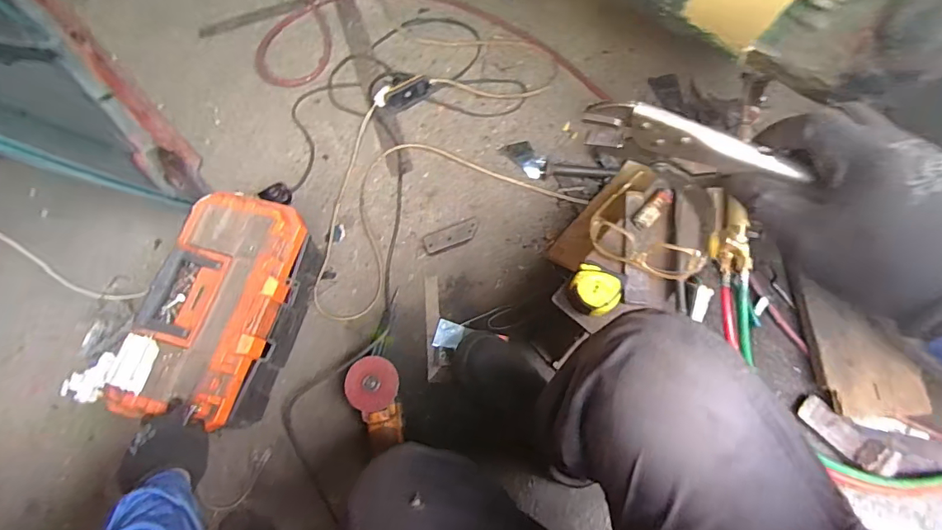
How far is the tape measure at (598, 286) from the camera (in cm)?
64.6
